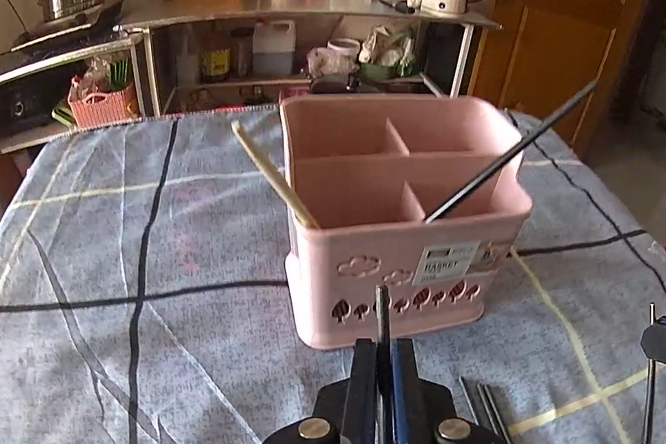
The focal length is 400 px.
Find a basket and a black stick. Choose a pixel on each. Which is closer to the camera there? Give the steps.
Basket: pixel (404, 242), depth ≈ 22.1 cm
Black stick: pixel (508, 158), depth ≈ 19.3 cm
Comparison: 19.3 < 22.1
Closer: black stick
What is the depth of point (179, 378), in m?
0.231
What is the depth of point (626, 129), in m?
2.693
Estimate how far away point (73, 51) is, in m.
0.758
